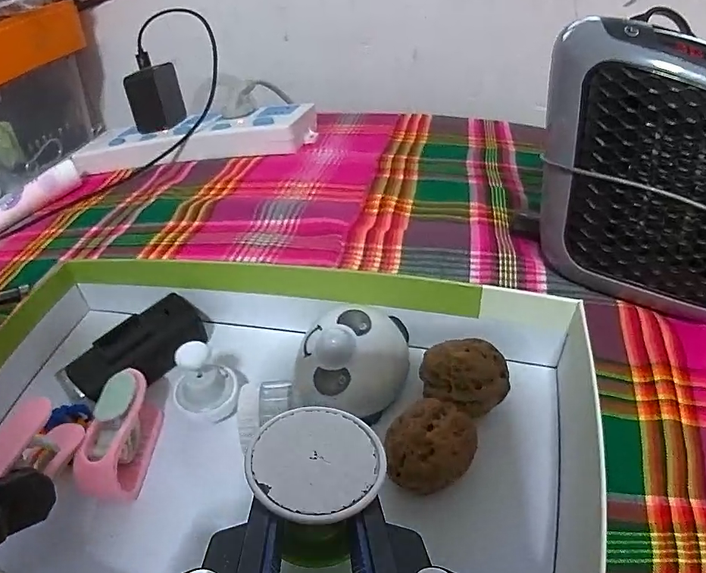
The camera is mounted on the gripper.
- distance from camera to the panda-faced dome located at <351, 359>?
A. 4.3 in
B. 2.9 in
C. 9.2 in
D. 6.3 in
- D. 6.3 in
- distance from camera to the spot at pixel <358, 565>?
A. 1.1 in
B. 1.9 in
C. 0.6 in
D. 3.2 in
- D. 3.2 in
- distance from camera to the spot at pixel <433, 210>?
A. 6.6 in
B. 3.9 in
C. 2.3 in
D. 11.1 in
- D. 11.1 in
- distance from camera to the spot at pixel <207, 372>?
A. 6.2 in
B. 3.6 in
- A. 6.2 in
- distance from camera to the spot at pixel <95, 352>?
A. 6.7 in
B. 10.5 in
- A. 6.7 in
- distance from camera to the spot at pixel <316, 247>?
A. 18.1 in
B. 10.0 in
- B. 10.0 in
